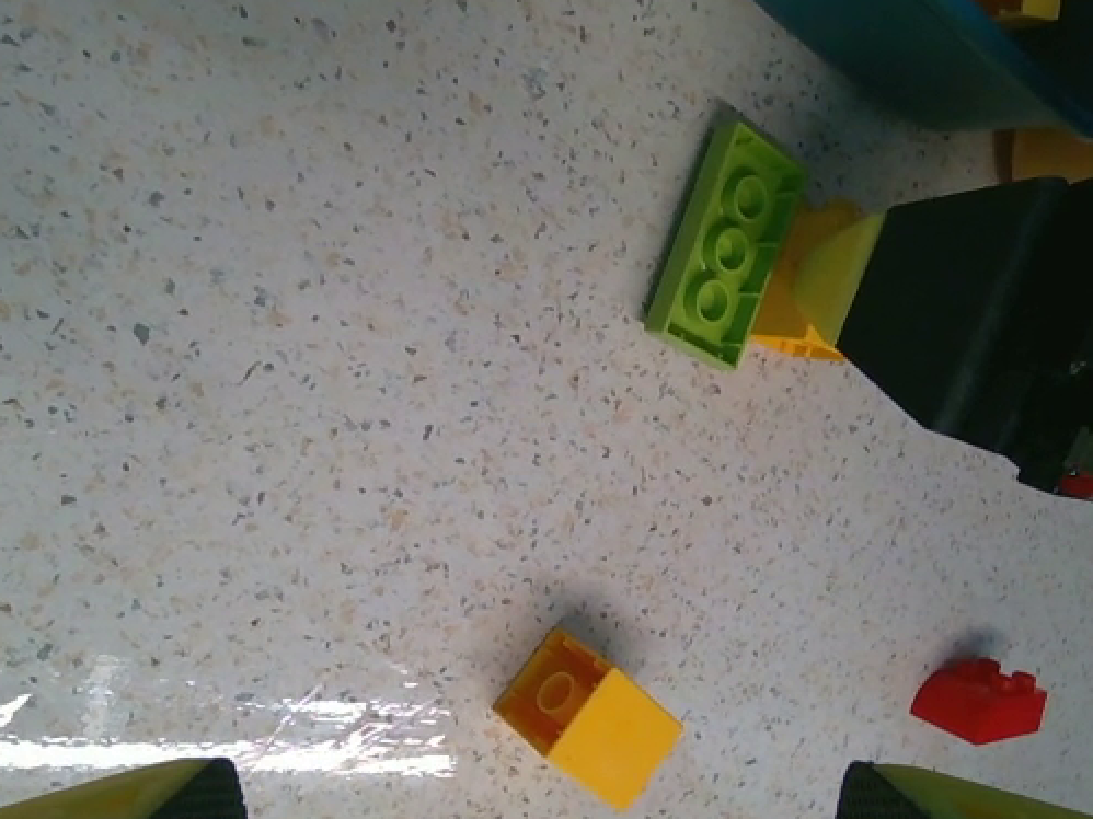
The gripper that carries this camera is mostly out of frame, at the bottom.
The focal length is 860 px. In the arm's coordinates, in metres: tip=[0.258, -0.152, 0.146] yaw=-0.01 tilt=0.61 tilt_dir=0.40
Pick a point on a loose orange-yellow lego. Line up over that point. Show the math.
Loose orange-yellow lego: pixel (588, 719)
Where the gripper would land: (237, 520)
Error right in the picture ≈ 0.082 m
Error up in the picture ≈ -0.060 m
Picture right, in the arm's axes = (cos(yaw), sin(yaw)) = (cos(-0.01), sin(-0.01)) = (1.000, -0.010)
Picture up, in the arm's axes = (-sin(yaw), cos(yaw)) = (0.010, 1.000)
Move = error right * picture right + error up * picture up = 0.082 * (1.000, -0.010) + (-0.060) * (0.010, 1.000) = (0.081, -0.061) m
New position = tip + move = (0.258, -0.152) + (0.081, -0.061) = (0.339, -0.213) m
Length of the move = sqrt(0.081^2 + (-0.061)^2) = 0.101 m
Already lined up (within 0.02 m)? 0.101 >= 0.02, so no
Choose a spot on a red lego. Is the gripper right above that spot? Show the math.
Red lego: pixel (982, 701)
Where the gripper would land: (237, 520)
Error right in the picture ≈ 0.285 m
Error up in the picture ≈ -0.112 m
Picture right, in the arm's axes = (cos(yaw), sin(yaw)) = (cos(-0.01), sin(-0.01)) = (1.000, -0.010)
Picture up, in the arm's axes = (-sin(yaw), cos(yaw)) = (0.010, 1.000)
Move = error right * picture right + error up * picture up = 0.285 * (1.000, -0.010) + (-0.112) * (0.010, 1.000) = (0.284, -0.115) m
New position = tip + move = (0.258, -0.152) + (0.284, -0.115) = (0.542, -0.267) m
Length of the move = sqrt(0.284^2 + (-0.115)^2) = 0.306 m
Lined up (within 0.02 m)? 0.306 >= 0.02, so no
